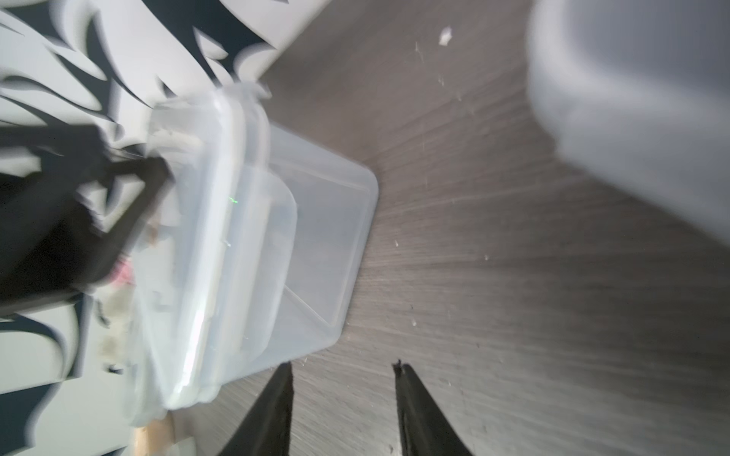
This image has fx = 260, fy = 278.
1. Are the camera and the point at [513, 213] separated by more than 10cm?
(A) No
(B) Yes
B
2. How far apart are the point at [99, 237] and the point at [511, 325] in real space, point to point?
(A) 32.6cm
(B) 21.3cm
B
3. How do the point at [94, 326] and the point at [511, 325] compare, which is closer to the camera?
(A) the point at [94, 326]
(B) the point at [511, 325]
B
